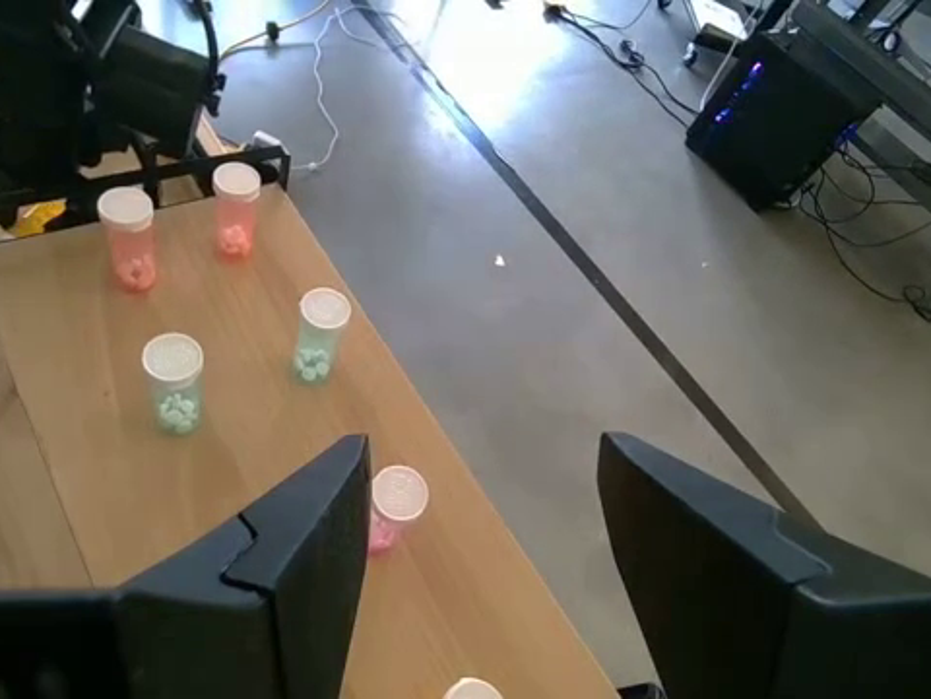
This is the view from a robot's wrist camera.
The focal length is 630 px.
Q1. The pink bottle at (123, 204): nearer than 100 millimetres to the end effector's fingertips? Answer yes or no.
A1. No

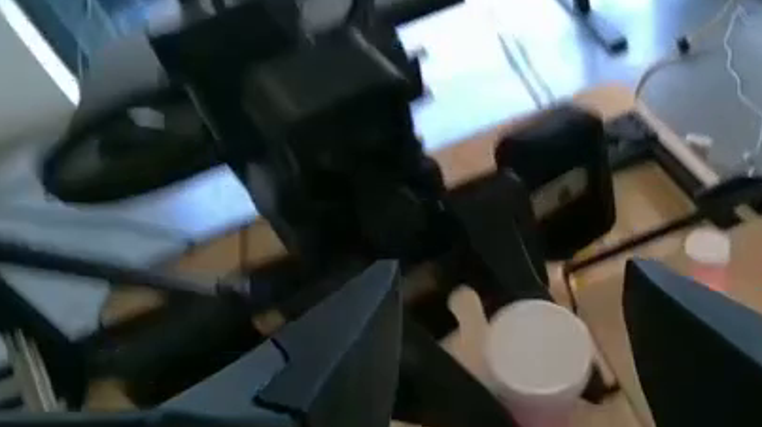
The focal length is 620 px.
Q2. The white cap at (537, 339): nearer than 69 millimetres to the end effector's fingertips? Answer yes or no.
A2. Yes

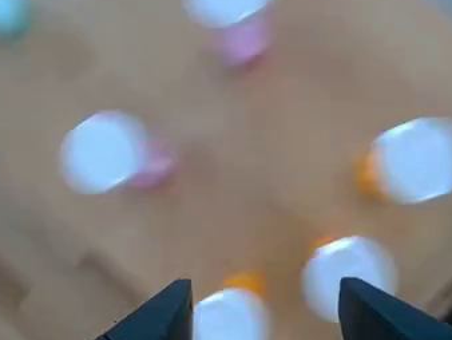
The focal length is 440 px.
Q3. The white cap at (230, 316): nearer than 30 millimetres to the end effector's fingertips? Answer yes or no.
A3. No

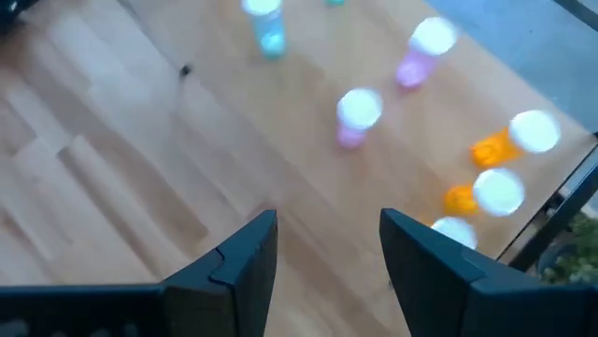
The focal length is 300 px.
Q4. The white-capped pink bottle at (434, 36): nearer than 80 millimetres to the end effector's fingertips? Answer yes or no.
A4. No

